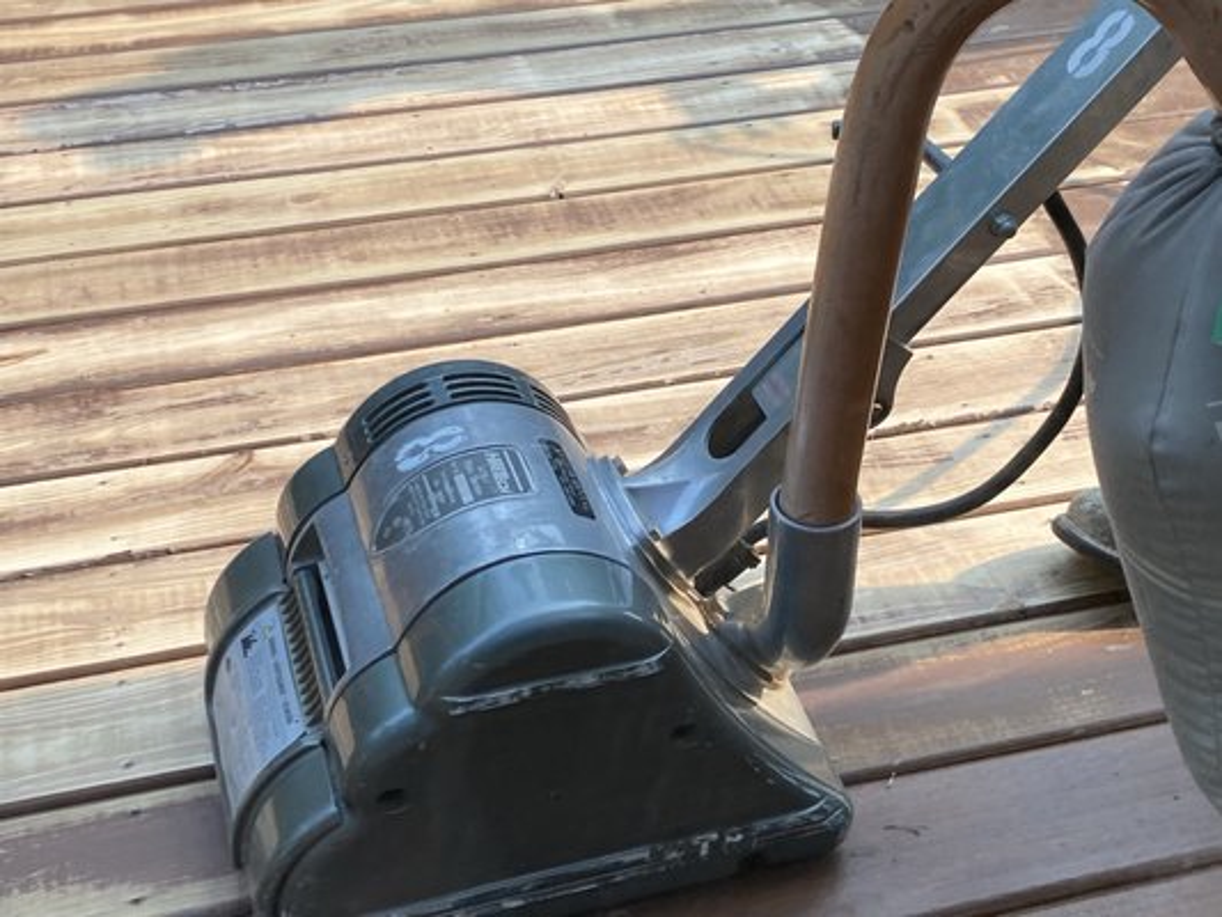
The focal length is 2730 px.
For this image, determine the depth of the vent grille on motor at pixel (439, 397).
A. 0.78 metres
B. 1.18 metres
C. 1.79 metres
C.
How far off is the white label from whoever took this picture?
A. 6.18 metres
B. 0.95 metres
C. 3.32 metres
D. 1.78 metres
D.
closer to camera: pixel (695, 496) or pixel (663, 260)?
A. pixel (663, 260)
B. pixel (695, 496)
B.
Check which of pixel (1000, 166) and pixel (92, 338) is farther from the camera.
A. pixel (92, 338)
B. pixel (1000, 166)
A.
